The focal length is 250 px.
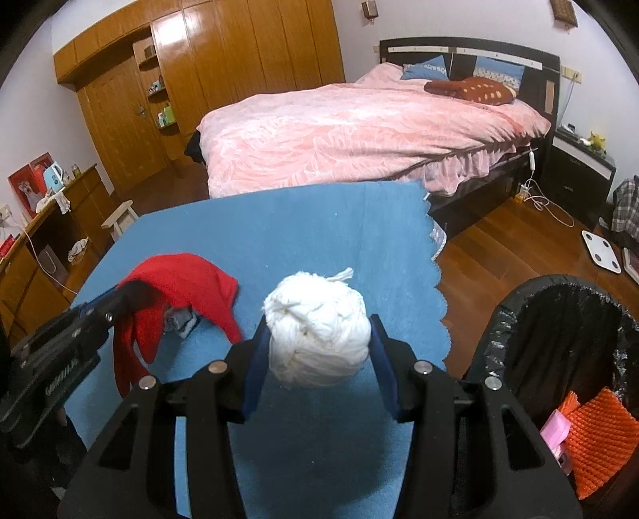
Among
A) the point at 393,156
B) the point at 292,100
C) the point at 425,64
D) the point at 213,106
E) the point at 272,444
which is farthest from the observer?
the point at 213,106

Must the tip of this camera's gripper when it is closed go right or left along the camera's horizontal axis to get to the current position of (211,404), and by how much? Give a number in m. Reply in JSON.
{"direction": "left", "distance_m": 0.033}

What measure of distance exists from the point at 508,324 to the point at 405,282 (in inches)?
4.17

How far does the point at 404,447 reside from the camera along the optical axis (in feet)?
0.400

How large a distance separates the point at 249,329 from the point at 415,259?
0.178 m

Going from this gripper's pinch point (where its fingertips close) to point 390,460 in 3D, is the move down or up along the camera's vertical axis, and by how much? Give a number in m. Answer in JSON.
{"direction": "down", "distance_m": 0.094}

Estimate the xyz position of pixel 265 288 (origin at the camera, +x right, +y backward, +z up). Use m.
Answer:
(-0.055, -0.242, -0.027)

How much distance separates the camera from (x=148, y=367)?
0.617 feet

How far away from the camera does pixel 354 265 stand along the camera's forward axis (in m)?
0.246

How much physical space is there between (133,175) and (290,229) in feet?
11.948

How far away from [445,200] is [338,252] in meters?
0.655

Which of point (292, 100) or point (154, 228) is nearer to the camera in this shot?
point (154, 228)

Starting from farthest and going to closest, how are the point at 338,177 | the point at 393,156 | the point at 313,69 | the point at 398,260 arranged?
the point at 313,69, the point at 393,156, the point at 338,177, the point at 398,260

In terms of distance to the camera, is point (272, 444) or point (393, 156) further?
point (393, 156)

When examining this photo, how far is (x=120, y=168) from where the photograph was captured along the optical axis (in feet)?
7.801

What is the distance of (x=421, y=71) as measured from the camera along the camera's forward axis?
4.732ft

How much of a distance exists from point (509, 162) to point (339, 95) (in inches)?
39.18

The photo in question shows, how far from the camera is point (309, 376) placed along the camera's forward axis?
3.95 inches

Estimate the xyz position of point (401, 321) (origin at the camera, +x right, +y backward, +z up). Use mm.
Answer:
(68, -195, -50)

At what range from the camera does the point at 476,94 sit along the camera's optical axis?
90.4 cm

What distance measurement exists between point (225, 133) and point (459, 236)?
99.1cm

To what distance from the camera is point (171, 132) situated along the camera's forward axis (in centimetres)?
232.7

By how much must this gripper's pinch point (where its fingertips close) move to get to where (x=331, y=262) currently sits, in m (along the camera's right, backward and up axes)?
(0.010, -0.124, 0.036)

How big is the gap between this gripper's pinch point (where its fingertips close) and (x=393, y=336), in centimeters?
8.4

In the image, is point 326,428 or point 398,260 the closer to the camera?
point 326,428

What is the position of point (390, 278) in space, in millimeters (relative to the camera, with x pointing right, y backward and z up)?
(66, -227, -16)

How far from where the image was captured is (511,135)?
737 mm
